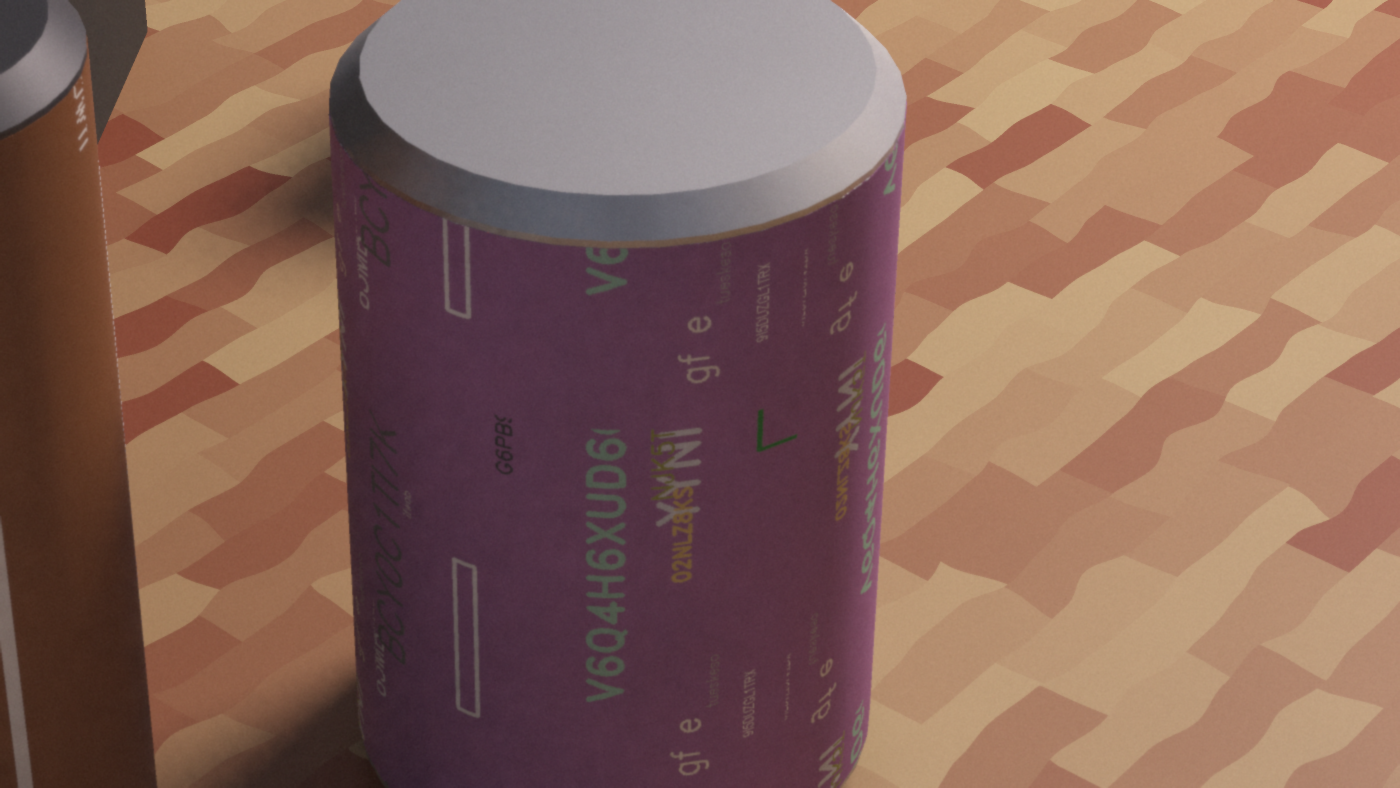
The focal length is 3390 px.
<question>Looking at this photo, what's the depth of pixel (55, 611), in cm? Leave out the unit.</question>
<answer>41.4</answer>
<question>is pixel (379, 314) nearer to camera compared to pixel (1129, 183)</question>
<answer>Yes</answer>
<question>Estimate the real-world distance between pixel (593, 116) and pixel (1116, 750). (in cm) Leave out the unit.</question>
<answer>13.4</answer>
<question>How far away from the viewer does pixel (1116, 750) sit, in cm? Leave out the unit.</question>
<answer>49.3</answer>
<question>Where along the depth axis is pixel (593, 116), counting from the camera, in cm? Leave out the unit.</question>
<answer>42.2</answer>
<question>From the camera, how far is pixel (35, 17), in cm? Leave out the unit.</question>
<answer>39.0</answer>
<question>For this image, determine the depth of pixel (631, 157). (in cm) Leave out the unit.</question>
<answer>41.3</answer>
